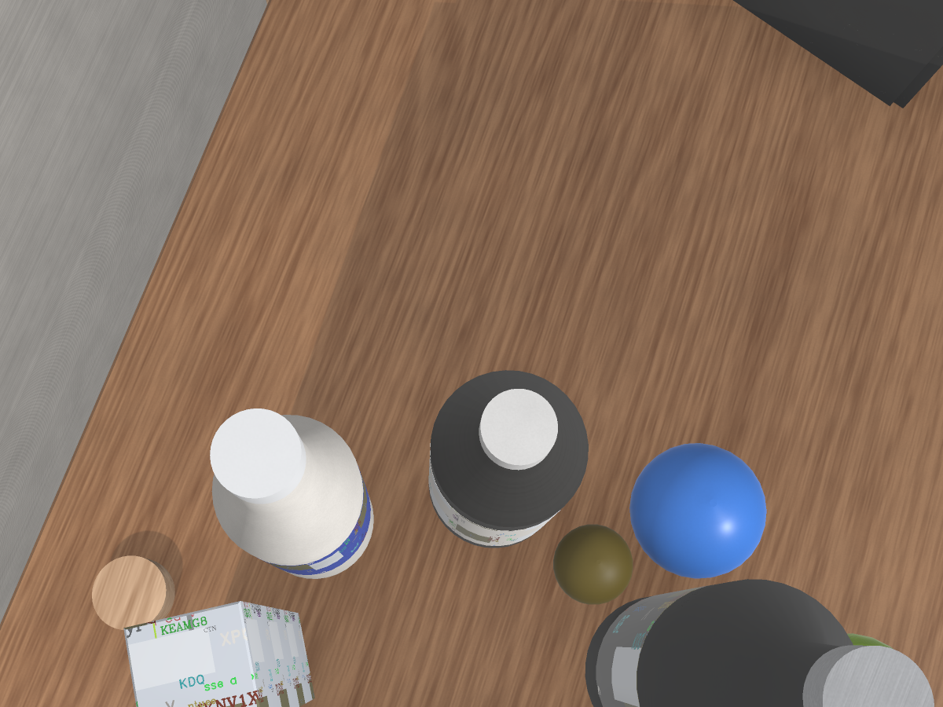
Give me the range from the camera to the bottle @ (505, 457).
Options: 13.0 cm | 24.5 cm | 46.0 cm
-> 46.0 cm
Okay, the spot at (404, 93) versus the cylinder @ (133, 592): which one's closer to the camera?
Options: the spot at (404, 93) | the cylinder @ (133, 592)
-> the cylinder @ (133, 592)
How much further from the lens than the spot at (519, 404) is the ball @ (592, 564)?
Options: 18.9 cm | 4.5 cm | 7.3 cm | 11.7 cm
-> 11.7 cm
